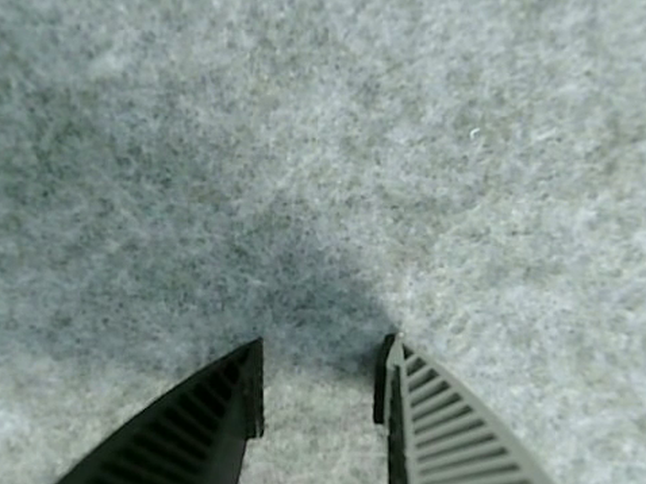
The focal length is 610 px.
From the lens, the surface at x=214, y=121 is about 4.3 inches away.
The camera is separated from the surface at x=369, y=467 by 5.0 inches.
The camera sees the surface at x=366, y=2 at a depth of 4.2 inches.
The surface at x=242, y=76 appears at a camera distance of 4.3 inches.
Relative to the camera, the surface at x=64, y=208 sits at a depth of 4.3 inches.
